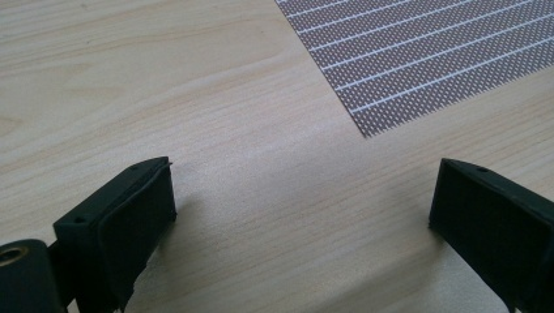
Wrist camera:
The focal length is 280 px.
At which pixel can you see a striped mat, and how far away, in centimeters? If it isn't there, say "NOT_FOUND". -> column 418, row 52, 13 cm
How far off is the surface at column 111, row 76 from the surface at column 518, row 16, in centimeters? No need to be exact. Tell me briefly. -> Around 20 cm.
